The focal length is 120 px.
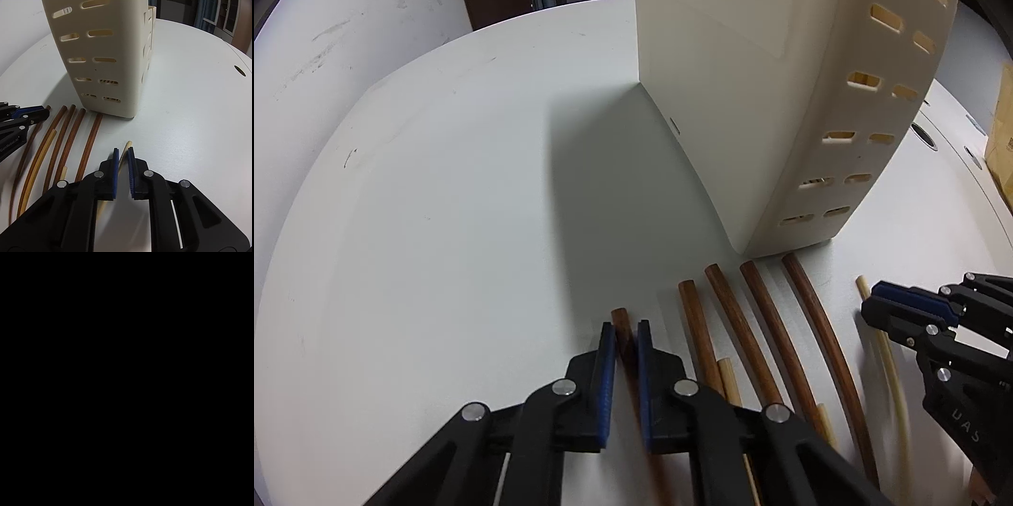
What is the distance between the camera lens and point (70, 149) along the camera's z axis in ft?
0.43

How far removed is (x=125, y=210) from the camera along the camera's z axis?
0.321ft

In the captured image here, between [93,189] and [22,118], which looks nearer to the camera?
[93,189]

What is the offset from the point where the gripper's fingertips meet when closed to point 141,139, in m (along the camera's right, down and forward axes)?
(0.020, -0.019, 0.002)

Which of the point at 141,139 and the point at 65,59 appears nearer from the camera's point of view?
the point at 65,59

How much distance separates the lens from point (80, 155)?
12.7 centimetres

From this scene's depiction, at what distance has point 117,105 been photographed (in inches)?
5.15

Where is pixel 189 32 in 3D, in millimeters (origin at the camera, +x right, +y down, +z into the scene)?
(290, -416, 358)

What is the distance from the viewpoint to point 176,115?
0.15 metres

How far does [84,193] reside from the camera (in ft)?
0.20

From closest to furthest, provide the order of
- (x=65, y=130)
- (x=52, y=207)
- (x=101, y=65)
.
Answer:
(x=52, y=207), (x=101, y=65), (x=65, y=130)

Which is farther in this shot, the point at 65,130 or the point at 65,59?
the point at 65,130

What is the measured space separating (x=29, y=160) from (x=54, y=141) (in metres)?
0.05

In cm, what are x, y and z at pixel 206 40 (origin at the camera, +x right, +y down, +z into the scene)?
(36.7, -37.7, 33.5)

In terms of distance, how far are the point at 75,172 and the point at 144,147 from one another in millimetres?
82

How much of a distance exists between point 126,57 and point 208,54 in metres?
0.35

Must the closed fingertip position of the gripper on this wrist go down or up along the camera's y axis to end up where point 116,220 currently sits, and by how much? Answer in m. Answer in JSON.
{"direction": "down", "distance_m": 0.061}

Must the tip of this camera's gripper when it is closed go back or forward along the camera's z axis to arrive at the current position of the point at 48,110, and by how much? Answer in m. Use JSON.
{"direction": "forward", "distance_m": 0.025}

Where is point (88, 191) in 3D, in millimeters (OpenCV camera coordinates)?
(-22, 40, 63)

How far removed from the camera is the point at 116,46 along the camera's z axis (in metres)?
0.07

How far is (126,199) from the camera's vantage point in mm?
104

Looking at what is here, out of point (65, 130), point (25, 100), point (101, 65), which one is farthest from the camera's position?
point (25, 100)

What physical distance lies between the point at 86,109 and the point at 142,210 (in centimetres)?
14.3

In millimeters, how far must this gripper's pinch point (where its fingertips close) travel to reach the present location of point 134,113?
50

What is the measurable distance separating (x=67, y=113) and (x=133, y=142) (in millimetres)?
100

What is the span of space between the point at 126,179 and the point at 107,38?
12.8 cm

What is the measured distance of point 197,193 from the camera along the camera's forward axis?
58mm
